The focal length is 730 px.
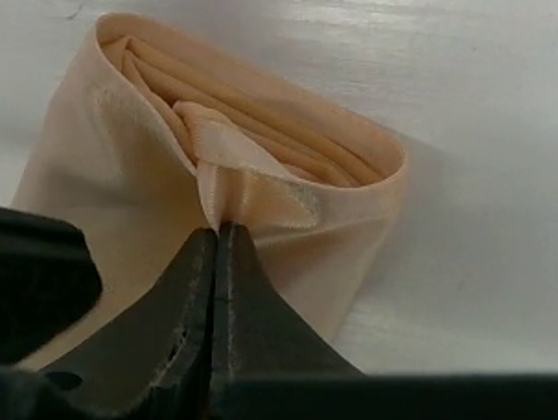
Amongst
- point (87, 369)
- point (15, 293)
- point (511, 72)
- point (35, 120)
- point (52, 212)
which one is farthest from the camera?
point (35, 120)

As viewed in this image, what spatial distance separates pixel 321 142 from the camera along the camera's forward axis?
0.17 m

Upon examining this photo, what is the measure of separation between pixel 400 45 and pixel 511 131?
1.19 inches

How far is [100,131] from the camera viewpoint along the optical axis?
0.16 metres

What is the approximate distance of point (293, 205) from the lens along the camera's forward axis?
5.99 inches

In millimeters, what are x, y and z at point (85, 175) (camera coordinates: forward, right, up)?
(169, -45, 8)

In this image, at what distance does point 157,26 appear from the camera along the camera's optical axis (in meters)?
0.17

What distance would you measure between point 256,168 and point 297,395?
0.384 ft

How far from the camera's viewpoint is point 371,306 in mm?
179

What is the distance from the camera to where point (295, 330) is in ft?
0.31

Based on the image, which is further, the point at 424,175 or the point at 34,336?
the point at 424,175

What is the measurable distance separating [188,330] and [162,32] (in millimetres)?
102

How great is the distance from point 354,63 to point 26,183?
0.283ft

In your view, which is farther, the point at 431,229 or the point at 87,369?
the point at 431,229

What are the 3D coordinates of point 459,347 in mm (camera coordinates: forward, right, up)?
(175, 42, -32)

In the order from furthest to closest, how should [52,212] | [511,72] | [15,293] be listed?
[52,212] > [511,72] > [15,293]

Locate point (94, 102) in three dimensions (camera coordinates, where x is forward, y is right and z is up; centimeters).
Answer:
(16.2, -4.2, 2.4)

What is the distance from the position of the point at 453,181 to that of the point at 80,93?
0.09m

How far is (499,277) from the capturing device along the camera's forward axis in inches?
6.59

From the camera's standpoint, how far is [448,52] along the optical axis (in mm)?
158

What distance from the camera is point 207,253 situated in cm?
12.8

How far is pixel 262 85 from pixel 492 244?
0.207 ft

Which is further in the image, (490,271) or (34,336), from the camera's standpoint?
(490,271)
